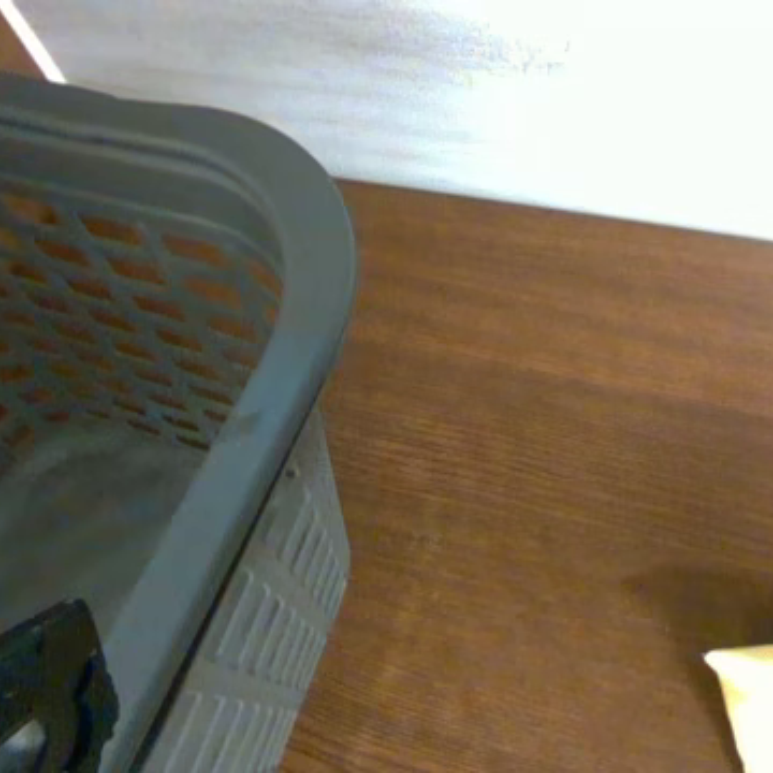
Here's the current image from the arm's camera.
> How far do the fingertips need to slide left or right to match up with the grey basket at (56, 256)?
16.8 centimeters to the left
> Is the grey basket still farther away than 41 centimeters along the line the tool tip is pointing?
nope
